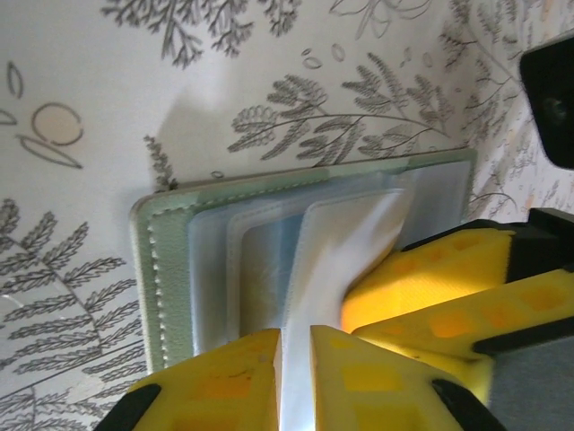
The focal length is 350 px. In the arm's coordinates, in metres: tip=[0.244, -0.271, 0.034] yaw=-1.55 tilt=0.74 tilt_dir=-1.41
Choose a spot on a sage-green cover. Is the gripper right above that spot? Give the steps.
Sage-green cover: at (162, 215)
Where the gripper would land: (262, 318)
Gap right in the picture ≈ -0.024 m
Gap up in the picture ≈ 0.039 m
Picture right, in the arm's axes = (cos(yaw), sin(yaw)) = (cos(-1.55), sin(-1.55)) = (0.021, -1.000)
Picture up, in the arm's axes = (-sin(yaw), cos(yaw)) = (1.000, 0.021)
Move = gap right × picture right + gap up × picture up = -0.024 × (0.021, -1.000) + 0.039 × (1.000, 0.021) = (0.038, 0.025) m
Target = tip + move = (0.244, -0.271) + (0.038, 0.025) = (0.282, -0.246) m
Length of the move = √(0.038² + 0.025²) = 0.045 m
Lined up (within 0.02 m)? 0.045 ≥ 0.02, so no
